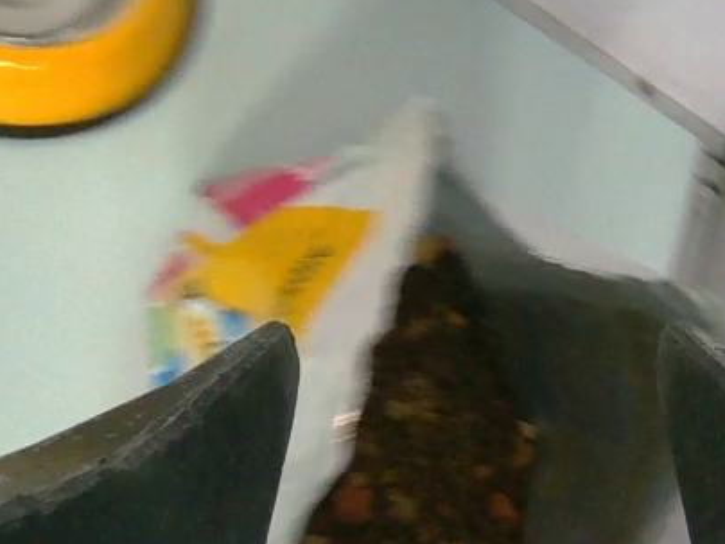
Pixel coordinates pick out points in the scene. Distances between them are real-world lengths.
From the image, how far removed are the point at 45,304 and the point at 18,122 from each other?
4.12 inches

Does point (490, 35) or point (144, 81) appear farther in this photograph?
point (490, 35)

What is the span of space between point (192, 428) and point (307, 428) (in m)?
0.12

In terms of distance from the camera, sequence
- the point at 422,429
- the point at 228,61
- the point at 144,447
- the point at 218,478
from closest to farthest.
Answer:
the point at 144,447, the point at 218,478, the point at 422,429, the point at 228,61

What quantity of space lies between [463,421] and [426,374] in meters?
0.03

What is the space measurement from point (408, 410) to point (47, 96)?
0.891ft

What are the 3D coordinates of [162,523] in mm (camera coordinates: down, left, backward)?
(29, 23, -95)

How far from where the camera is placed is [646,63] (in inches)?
25.03

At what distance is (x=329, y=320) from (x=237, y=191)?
11.29 inches

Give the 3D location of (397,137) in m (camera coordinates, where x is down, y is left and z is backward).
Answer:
(-0.045, -0.012, -0.257)

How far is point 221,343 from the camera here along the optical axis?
0.997ft

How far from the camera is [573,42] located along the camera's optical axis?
63.5cm

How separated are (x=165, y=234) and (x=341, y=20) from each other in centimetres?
20.1

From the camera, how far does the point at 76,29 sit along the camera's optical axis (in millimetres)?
462

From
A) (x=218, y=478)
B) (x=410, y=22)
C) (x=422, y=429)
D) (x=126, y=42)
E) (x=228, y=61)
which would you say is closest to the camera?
(x=218, y=478)

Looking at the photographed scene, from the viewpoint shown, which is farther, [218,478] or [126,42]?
[126,42]

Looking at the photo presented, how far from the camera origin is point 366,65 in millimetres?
563

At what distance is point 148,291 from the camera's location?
488 mm

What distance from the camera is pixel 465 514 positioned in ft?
1.27

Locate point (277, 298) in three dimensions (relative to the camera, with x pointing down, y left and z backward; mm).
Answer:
(9, 28, -270)

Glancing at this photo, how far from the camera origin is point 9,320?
461 mm

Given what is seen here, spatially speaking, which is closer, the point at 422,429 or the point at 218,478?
the point at 218,478

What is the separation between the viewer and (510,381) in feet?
1.34
